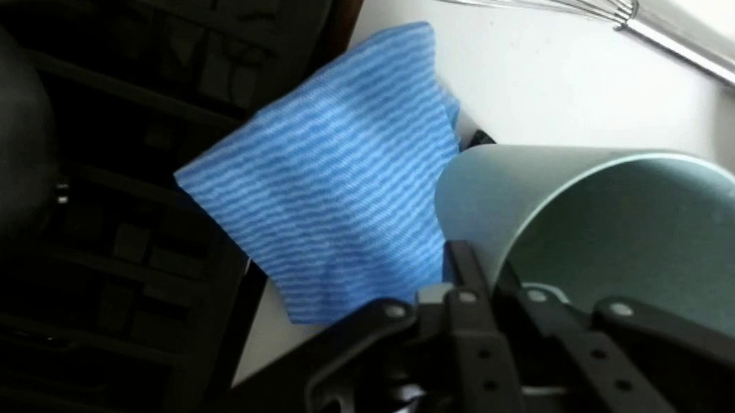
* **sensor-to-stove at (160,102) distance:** 28.6 cm.
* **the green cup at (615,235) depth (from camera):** 20.3 cm.
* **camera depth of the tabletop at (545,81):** 32.7 cm.
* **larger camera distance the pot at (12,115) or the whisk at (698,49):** The whisk.
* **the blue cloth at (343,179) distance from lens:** 27.2 cm.
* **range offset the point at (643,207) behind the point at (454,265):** 3.8 cm.
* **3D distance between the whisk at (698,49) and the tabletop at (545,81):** 9.0 cm.
